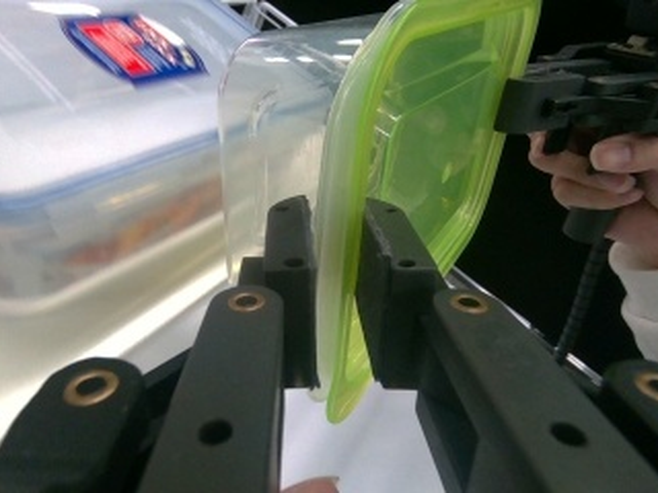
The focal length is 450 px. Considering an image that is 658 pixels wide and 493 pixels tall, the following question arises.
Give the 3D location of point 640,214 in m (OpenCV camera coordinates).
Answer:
(0.191, -0.020, 0.285)

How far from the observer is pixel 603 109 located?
213 millimetres

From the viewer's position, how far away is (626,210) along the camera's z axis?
0.942 ft

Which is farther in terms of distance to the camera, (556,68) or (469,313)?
(556,68)

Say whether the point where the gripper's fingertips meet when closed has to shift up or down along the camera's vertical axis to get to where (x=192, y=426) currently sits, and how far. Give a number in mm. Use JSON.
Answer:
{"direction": "down", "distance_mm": 25}

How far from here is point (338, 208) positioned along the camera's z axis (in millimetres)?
102

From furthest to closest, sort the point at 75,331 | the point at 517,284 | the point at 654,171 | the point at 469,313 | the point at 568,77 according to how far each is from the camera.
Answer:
the point at 517,284, the point at 75,331, the point at 654,171, the point at 568,77, the point at 469,313

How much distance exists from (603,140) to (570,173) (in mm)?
39

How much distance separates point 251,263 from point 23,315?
0.340 m

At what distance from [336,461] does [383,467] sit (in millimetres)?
50

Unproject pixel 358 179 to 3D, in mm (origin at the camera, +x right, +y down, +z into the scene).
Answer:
(6, -15, 101)

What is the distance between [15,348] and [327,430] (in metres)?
0.274

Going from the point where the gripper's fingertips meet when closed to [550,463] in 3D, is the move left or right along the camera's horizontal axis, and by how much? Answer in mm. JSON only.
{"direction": "right", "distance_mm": 25}

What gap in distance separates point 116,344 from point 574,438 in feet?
1.243

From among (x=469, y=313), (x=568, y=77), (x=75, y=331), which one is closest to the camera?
(x=469, y=313)

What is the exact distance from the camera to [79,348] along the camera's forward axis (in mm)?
347

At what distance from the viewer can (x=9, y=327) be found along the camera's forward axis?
332mm

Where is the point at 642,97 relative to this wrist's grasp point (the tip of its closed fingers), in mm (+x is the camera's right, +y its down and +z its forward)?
(144, -63, 103)

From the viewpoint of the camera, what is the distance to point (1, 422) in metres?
0.293

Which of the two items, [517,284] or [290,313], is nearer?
[290,313]

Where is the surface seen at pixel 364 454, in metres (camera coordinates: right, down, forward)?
(0.033, 0.197, 0.423)

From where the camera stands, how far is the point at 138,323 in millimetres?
385

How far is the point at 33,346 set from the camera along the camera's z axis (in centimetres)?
33.3

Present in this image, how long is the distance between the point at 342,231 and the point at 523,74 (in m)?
0.165

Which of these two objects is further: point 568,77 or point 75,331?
point 75,331

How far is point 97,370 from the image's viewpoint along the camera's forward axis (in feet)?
0.203

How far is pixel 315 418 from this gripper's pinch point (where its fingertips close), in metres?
0.357
